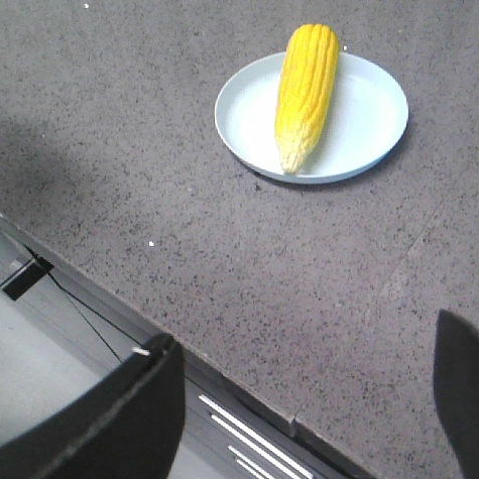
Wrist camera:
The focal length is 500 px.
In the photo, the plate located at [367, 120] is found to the right of the gripper.
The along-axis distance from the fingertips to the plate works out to 39 centimetres.
